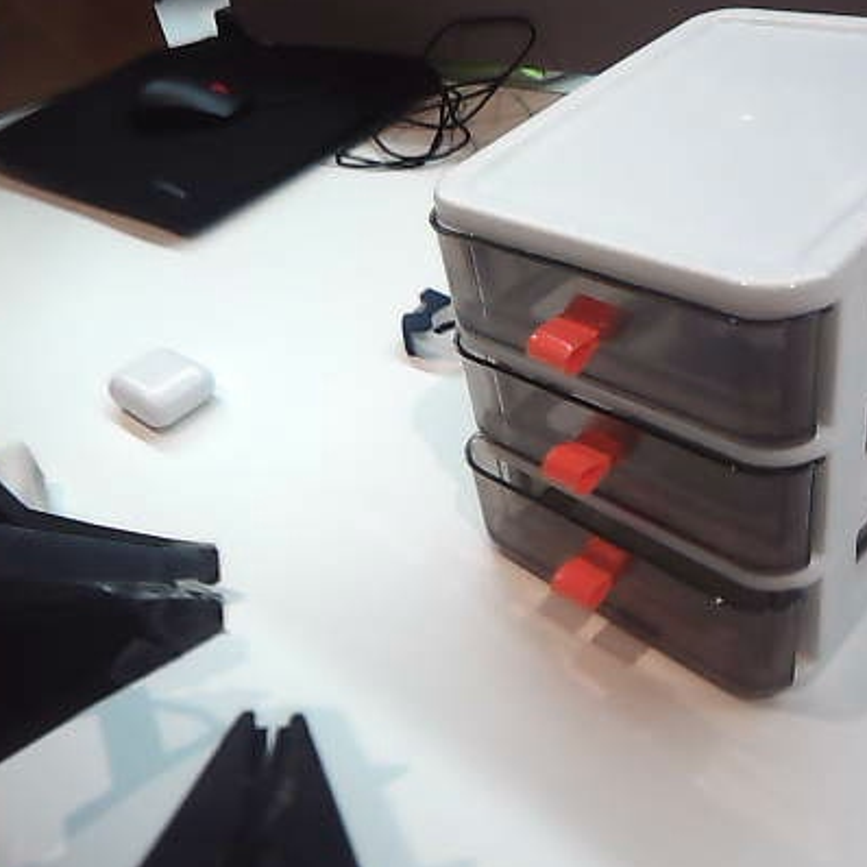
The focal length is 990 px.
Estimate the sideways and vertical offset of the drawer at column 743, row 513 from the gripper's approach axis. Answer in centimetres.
Right: 11.5 centimetres, down: 10.5 centimetres.

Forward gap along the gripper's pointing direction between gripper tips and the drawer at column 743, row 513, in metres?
~0.165 metres.

